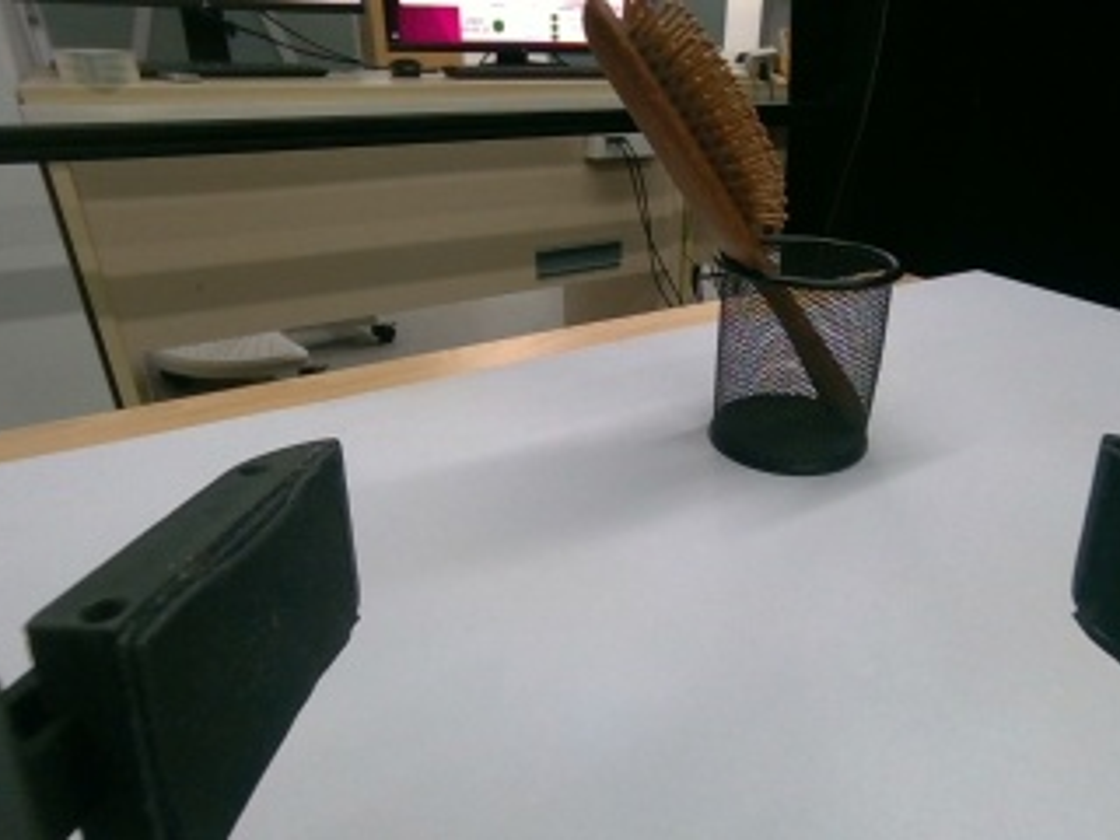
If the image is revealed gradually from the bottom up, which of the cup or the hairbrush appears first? the cup
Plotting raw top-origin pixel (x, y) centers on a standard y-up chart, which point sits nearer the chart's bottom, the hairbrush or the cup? the hairbrush
